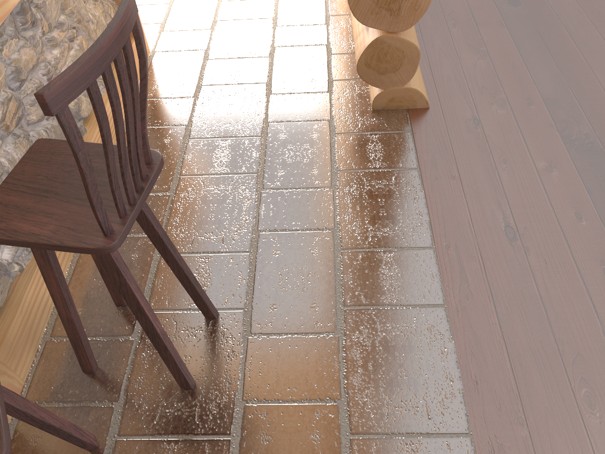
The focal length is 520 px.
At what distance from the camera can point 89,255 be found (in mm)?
2404

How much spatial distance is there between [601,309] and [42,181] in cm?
206

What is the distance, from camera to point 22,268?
6.88 ft

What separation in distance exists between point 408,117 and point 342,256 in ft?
3.48

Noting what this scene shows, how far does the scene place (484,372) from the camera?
193 cm

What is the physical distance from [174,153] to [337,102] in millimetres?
986

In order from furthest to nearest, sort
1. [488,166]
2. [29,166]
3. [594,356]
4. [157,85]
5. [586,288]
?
[157,85], [488,166], [586,288], [594,356], [29,166]

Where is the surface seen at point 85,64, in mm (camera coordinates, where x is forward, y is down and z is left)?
(1004, -311, 415)

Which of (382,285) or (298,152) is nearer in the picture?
(382,285)

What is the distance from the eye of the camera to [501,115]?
291cm

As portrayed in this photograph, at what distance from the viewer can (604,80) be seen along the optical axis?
10.1 feet

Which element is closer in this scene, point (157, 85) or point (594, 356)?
point (594, 356)

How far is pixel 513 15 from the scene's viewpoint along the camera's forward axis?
3631 millimetres

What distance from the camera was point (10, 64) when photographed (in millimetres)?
2072

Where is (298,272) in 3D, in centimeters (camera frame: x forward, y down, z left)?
(228, 20, 2)

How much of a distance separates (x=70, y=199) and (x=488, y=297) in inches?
63.4

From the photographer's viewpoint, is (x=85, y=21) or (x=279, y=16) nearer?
(x=85, y=21)

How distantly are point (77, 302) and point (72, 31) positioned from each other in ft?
4.43

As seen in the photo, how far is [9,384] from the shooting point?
75.0 inches

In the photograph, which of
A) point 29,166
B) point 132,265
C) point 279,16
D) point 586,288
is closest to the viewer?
point 29,166

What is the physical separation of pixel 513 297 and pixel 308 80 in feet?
5.99

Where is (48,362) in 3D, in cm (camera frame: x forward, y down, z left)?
(205, 53, 99)

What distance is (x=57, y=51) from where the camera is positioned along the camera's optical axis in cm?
245
